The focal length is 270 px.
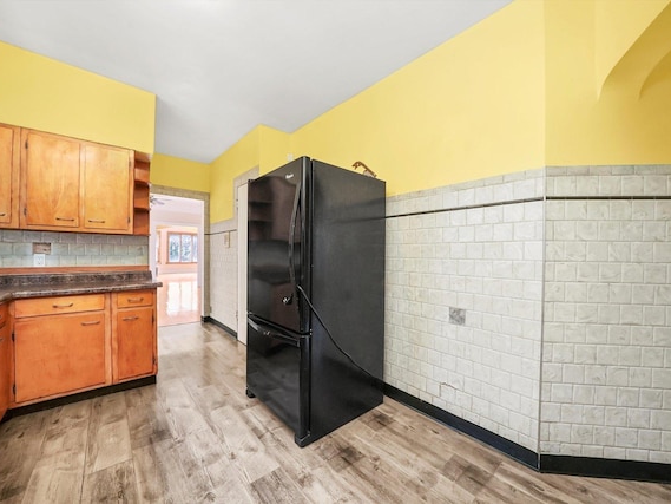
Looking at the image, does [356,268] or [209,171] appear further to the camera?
[209,171]

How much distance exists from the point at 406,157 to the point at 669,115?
1518 mm

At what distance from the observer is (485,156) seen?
180 cm

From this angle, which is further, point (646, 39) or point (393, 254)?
point (393, 254)

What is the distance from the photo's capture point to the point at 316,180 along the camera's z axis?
180cm

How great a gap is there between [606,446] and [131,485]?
2.64 metres

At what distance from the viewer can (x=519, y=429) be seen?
1630mm

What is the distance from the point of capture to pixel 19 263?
247 cm

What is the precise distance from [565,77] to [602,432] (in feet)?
6.77

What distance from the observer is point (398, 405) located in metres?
2.27

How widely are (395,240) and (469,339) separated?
957 mm

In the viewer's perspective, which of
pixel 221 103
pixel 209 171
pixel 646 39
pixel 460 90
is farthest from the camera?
pixel 209 171

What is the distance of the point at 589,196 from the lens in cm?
152

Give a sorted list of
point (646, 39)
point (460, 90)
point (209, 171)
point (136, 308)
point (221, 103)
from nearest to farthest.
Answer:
point (646, 39)
point (460, 90)
point (136, 308)
point (221, 103)
point (209, 171)

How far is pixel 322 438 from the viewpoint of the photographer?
1857 millimetres

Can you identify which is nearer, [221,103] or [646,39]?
[646,39]

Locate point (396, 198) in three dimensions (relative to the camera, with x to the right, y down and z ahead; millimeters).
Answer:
(541, -465, 2354)

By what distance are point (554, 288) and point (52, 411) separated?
366 cm

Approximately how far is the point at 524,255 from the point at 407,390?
1.40 m

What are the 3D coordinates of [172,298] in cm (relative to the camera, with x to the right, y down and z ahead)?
(-412, 117, 697)

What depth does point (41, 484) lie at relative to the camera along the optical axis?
1465 millimetres

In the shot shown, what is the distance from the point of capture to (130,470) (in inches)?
61.5

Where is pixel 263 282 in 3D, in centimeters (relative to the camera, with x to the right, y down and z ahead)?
(-56, 24, 215)
